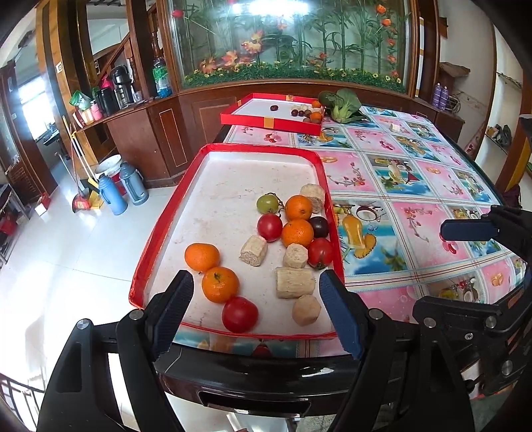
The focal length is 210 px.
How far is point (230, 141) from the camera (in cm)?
42.1
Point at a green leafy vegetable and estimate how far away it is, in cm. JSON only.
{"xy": [342, 103], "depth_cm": 46.7}
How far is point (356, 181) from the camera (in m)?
0.322
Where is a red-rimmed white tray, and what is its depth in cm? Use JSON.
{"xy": [233, 176], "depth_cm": 32.8}
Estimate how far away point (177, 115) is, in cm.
130.0
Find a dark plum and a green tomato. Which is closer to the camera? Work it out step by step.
Dark plum: at (319, 227), depth ≈ 23.0 cm
Green tomato: at (267, 203), depth ≈ 25.7 cm
Comparison: 23.0 < 25.7
Answer: dark plum
